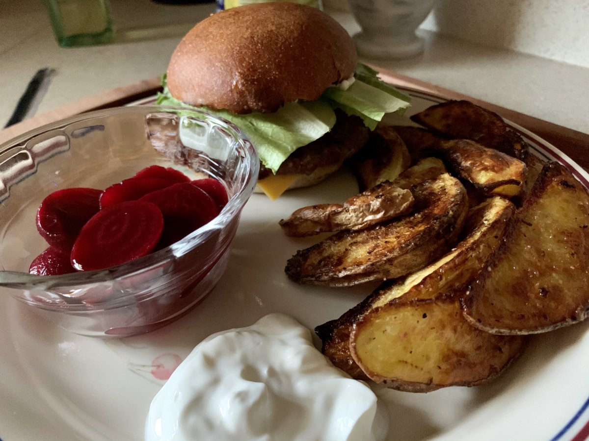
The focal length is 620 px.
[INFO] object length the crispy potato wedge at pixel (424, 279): 8.7 cm.
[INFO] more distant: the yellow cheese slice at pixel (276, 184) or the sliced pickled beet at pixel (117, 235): The yellow cheese slice.
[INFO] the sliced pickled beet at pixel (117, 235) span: 3.9 cm.
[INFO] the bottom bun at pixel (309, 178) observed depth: 31.9 cm.
